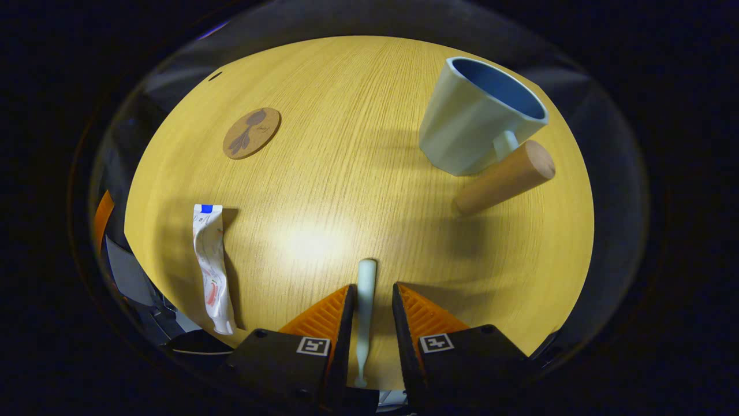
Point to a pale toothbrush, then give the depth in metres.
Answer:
[366, 300], 0.130 metres

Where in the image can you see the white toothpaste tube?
(212, 268)

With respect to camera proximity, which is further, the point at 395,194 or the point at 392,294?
the point at 395,194

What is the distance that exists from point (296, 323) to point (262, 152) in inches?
7.27

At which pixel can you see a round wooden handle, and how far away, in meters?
(504,175), 0.075 meters

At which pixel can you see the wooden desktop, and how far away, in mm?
[346,190], 157 mm

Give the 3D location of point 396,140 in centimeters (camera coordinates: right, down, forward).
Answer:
(2.6, -8.1, 16.7)

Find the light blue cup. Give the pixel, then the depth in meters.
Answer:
[479,121], 0.083 meters

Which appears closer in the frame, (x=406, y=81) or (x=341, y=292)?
(x=341, y=292)

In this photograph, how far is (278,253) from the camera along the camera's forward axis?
0.146 metres

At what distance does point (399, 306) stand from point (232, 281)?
165 mm

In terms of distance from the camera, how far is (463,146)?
0.367 ft

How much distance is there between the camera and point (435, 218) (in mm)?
151

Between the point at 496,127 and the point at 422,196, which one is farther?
the point at 422,196

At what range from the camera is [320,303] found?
0.349ft

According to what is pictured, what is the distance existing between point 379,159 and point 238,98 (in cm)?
28.5

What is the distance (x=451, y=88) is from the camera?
0.079 meters

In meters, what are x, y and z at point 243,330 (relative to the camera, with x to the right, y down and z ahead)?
(-0.141, 0.149, 0.127)

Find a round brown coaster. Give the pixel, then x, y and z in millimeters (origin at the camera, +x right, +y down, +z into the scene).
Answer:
(251, 133), at (-142, -109, 168)

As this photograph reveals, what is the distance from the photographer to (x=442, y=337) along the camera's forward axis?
2.36 inches

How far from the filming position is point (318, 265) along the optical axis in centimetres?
14.4

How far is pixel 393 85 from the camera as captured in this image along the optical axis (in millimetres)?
186

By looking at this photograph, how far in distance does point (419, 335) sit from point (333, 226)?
0.112 m
